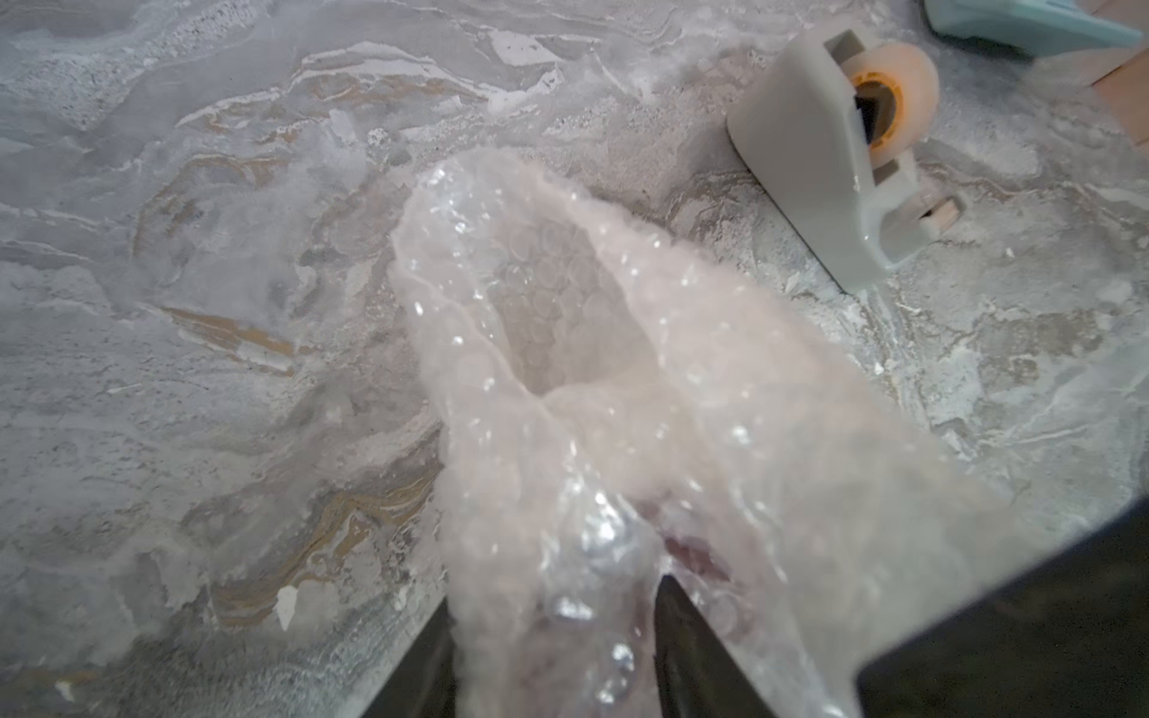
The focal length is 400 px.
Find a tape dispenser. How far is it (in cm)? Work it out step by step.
Position in the image: (821, 163)
Endpoints: (788, 45), (934, 241)
Span in the image = √((934 − 788)² + (241 − 45)²) = 244 px
True span ≈ 10.7 cm
Depth = focal length × true span ÷ span in the image = 400 × 10.7 ÷ 244 = 17.5 cm
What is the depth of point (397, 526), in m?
0.151
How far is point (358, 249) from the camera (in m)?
0.168
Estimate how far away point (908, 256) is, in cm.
19.1
